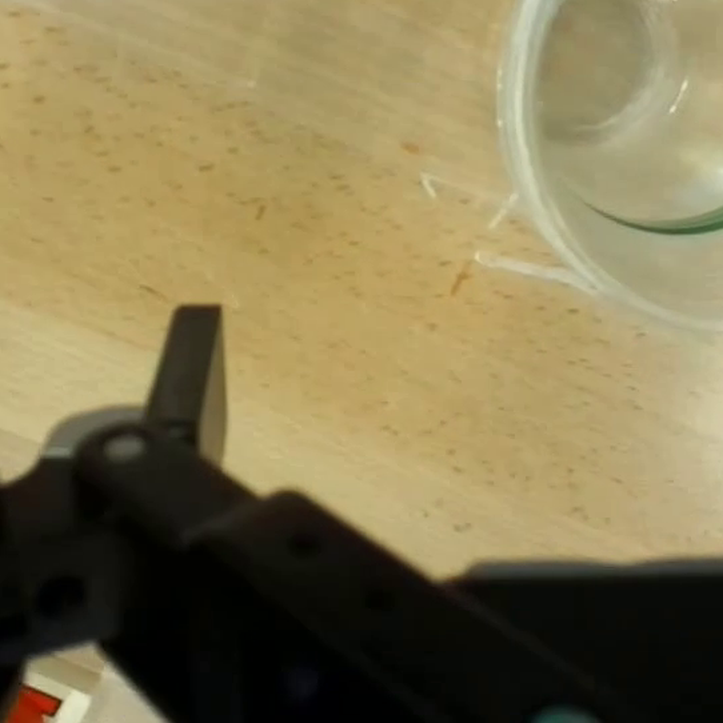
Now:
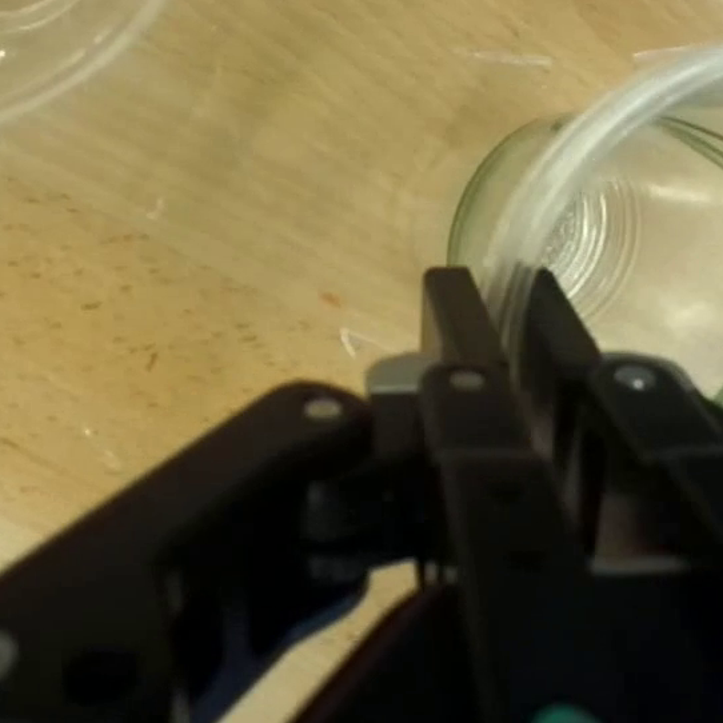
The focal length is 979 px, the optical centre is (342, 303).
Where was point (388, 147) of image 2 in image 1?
[452, 5]
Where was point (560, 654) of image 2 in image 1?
on the gripper
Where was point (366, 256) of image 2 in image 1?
[440, 107]
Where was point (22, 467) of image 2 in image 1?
[161, 310]
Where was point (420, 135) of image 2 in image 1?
out of view
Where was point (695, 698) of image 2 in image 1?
on the gripper
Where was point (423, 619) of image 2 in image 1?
on the gripper
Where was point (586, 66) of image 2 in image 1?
out of view
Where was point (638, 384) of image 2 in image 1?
on the gripper
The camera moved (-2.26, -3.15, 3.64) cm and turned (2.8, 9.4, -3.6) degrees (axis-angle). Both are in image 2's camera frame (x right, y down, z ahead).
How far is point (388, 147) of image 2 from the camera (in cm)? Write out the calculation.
Same point in image 1: (452, 5)
Lens distortion: small
Corrected for the turn = (452, 5) rotated by (-2.8, -9.4, 3.6) degrees = (307, 61)
Disparity in y = 61 - 147 = -86 px
Pixels from centre = 61 - 303 = -242 px
Depth = (focal length * move down - pixels from centre * move ahead) / disparity = (979 * (-3.15) - (-242) * 3.64) / (-86) = (-3083.85 - (-880.88)) / (-86) = -2202.97 / (-86) = 25.6 cm
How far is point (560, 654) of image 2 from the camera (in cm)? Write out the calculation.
Same point in image 1: it moves with the camera, so can't triangulate
Depth ≈ 7.3 cm
